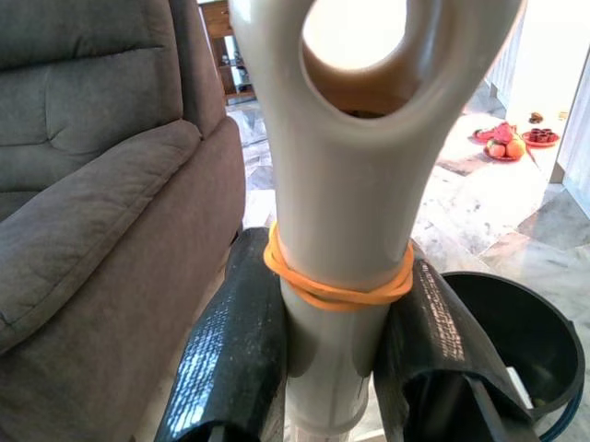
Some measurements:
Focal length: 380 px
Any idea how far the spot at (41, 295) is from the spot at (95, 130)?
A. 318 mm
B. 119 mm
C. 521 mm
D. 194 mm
C. 521 mm

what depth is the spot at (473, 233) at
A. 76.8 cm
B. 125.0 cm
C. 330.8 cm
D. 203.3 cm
B. 125.0 cm

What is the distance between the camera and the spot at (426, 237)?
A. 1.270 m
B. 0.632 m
A. 1.270 m

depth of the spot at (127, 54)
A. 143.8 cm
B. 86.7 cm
B. 86.7 cm

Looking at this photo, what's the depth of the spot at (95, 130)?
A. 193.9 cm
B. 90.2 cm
B. 90.2 cm

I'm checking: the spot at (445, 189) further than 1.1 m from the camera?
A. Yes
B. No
A. Yes

